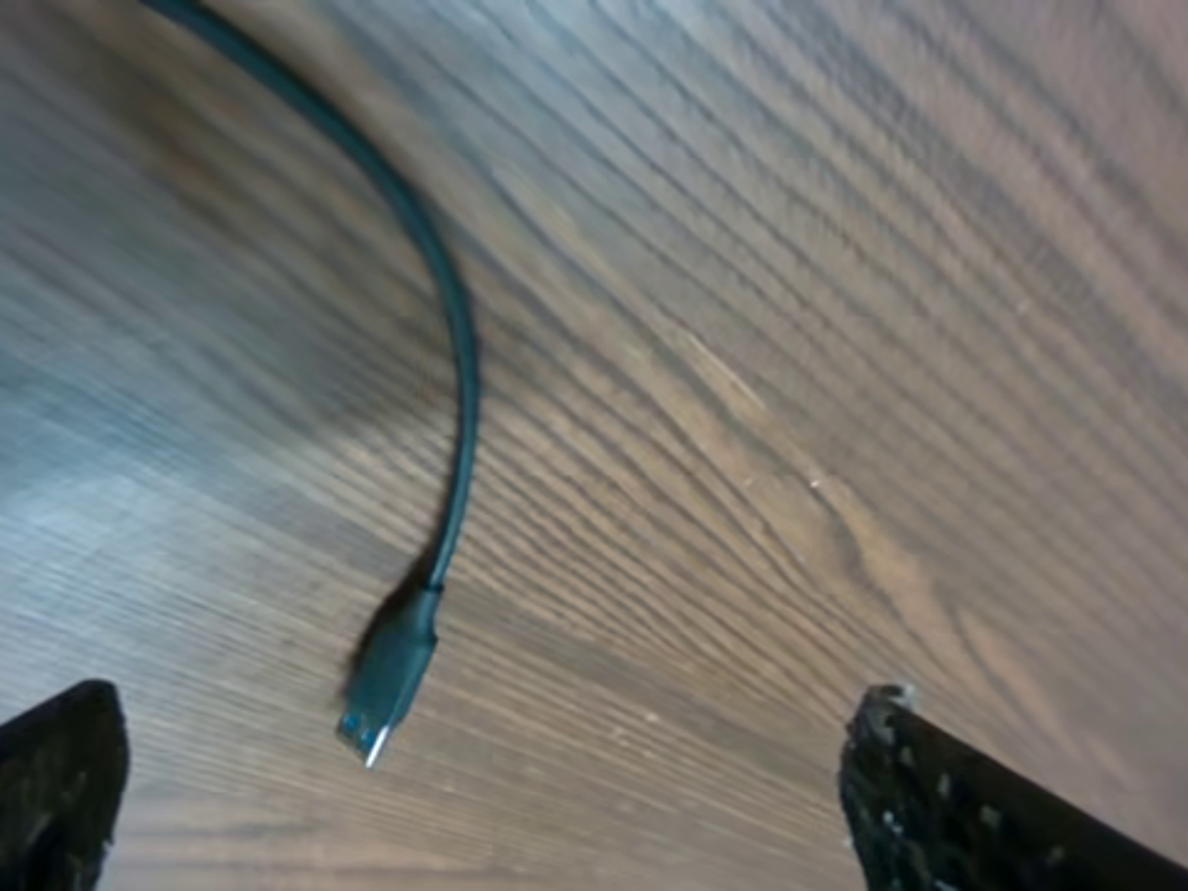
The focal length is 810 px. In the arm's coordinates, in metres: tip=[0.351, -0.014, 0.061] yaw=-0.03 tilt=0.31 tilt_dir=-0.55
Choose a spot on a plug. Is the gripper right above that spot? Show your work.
Plug: at (402, 639)
Spot straight below the gripper: (389, 415)
Error right in the image ~ -0.001 m
Error up in the image ~ -0.054 m
Image right, in the arm's axes = (cos(yaw), sin(yaw)) = (cos(-0.03), sin(-0.03)) = (1.000, -0.030)
Image up, in the arm's axes = (-sin(yaw), cos(yaw)) = (0.030, 1.000)
Move = error right * image right + error up * image up = -0.001 * (1.000, -0.030) + (-0.054) * (0.030, 1.000) = (-0.003, -0.054) m
Goal = tip + move = (0.351, -0.014) + (-0.003, -0.054) = (0.348, -0.068) m
Distance to move = sqrt((-0.003)**2 + (-0.054)**2) = 0.054 m
Lined up (within 0.02 m)? 0.054 >= 0.02, so no
